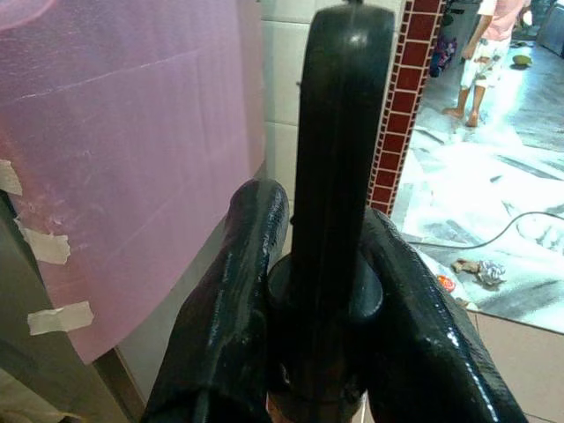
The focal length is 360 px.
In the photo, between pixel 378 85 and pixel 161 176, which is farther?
pixel 161 176

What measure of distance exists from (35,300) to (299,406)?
0.412 meters

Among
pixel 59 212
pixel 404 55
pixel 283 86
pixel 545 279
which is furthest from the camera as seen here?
pixel 545 279

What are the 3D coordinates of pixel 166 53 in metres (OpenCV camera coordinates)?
(-0.137, -0.184, 0.421)

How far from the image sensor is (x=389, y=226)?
8.1cm

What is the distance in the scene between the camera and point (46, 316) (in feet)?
1.192

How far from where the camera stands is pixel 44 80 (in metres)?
0.281

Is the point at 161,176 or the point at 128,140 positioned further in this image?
the point at 161,176

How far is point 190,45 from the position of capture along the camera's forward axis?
0.466 metres

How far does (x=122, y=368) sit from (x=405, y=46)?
75.2cm

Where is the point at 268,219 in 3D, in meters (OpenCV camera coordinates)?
(-0.003, 0.002, 0.078)

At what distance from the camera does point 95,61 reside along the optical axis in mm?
324

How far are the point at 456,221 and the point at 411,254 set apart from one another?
1.493m

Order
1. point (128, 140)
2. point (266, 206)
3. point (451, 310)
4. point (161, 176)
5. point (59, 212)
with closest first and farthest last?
point (451, 310)
point (266, 206)
point (59, 212)
point (128, 140)
point (161, 176)

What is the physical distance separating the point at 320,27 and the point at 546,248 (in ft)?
5.133

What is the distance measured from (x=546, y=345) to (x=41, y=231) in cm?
120.6

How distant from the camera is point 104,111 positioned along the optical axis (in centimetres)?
34.3

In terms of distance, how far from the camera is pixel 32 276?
0.356 m

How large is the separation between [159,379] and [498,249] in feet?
4.810

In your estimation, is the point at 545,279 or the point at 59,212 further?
the point at 545,279

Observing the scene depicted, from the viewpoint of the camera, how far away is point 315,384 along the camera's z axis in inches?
2.70

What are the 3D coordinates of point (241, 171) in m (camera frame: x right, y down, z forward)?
(-0.083, -0.078, 0.720)

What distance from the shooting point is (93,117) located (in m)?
0.333
